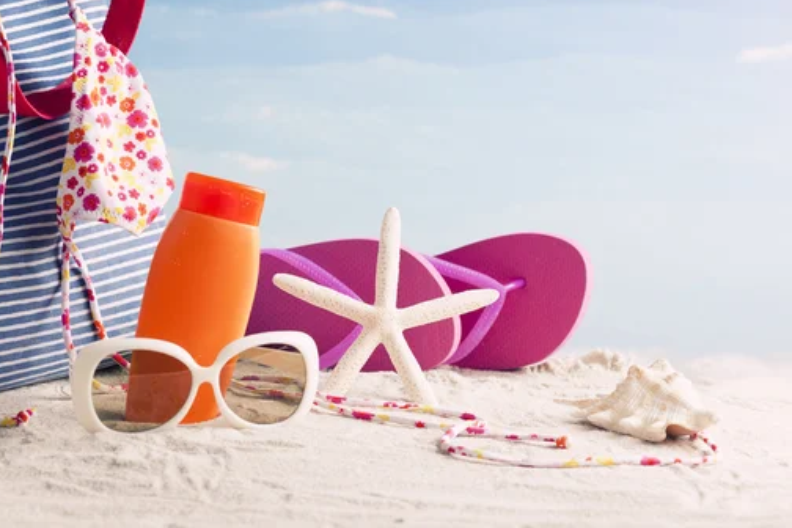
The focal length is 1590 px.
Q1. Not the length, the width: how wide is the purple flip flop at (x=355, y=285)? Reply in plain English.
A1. Approximately 96 millimeters.

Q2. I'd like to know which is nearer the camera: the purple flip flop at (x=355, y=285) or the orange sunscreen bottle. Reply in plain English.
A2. The orange sunscreen bottle, it seems.

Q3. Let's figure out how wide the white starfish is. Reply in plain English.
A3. I'd estimate 150 millimeters.

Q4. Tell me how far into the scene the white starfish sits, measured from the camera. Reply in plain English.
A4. The camera is 1074 millimeters from the white starfish.

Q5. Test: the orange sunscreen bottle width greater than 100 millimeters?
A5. No.

